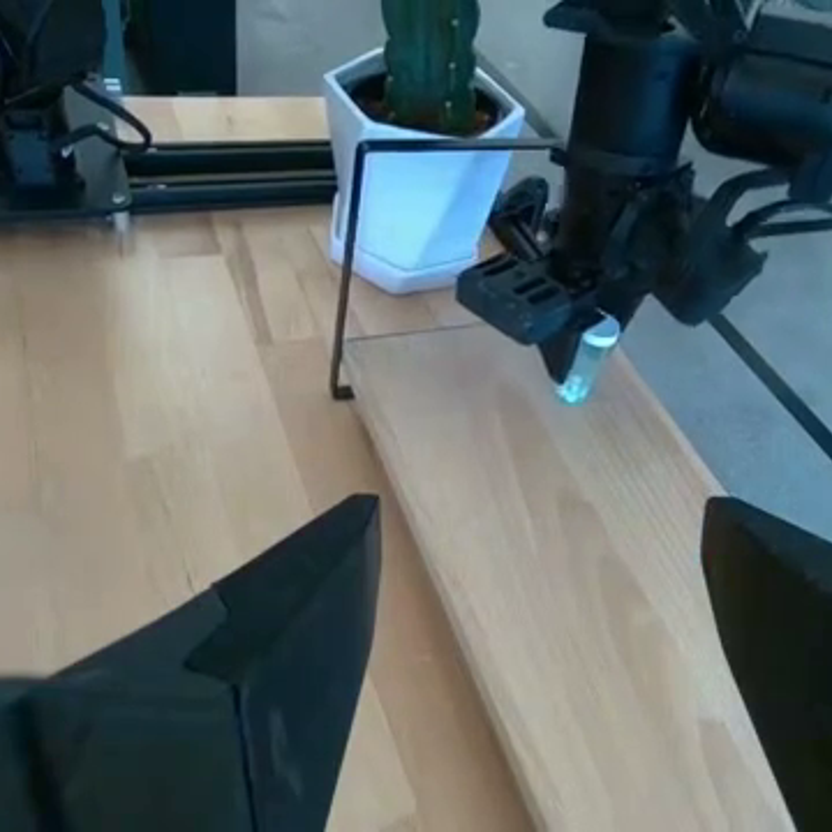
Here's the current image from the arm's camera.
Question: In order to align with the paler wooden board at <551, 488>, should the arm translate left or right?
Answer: right

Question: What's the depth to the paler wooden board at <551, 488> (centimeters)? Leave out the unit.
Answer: 43.6

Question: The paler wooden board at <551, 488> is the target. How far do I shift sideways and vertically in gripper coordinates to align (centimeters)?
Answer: 3.6 right, 14.2 down

